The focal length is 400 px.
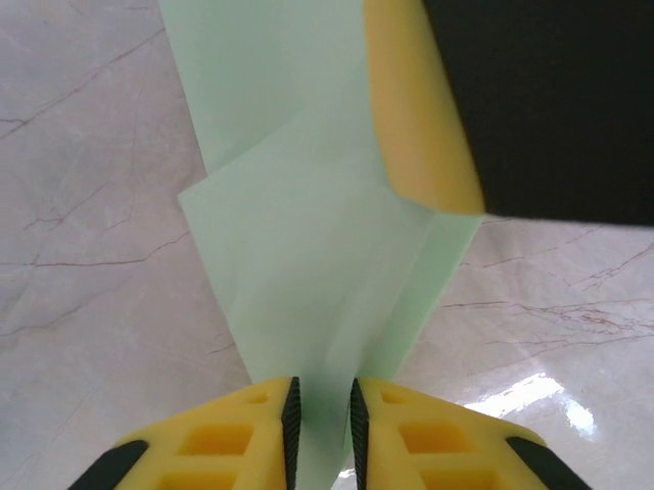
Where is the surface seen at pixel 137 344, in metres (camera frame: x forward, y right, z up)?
(0.111, -0.051, -0.027)

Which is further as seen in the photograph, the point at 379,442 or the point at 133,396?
the point at 133,396

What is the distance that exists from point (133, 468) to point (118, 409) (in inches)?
2.52

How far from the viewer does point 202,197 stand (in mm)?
110

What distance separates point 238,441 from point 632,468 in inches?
4.42

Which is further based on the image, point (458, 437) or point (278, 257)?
point (278, 257)

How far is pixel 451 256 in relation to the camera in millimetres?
111

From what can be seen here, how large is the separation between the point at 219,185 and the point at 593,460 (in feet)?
0.422

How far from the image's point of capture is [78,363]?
11.0cm

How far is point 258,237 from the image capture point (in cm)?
10.6

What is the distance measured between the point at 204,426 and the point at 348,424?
5.2cm

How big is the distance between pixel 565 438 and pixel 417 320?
5.3 centimetres

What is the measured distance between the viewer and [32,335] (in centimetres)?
11.1

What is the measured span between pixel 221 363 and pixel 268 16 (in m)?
0.096

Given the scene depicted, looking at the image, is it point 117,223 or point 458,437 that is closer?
point 458,437

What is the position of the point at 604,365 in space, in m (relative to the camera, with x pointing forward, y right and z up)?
(0.111, 0.079, -0.033)

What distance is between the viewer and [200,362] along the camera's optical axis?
0.111 m

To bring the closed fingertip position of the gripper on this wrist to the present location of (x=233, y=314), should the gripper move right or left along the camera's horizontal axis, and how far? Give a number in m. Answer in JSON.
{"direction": "left", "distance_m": 0.025}

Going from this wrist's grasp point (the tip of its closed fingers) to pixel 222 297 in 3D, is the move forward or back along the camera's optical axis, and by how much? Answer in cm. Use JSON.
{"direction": "forward", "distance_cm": 1.7}

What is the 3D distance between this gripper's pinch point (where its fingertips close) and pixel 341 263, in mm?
34

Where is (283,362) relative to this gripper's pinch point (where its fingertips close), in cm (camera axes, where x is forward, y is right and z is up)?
(1.6, -1.1, 0.4)

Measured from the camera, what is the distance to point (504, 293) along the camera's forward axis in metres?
0.111

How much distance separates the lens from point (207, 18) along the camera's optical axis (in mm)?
109

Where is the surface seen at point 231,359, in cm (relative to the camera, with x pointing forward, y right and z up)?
(11.1, -2.5, -3.1)

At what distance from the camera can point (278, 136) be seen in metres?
0.107
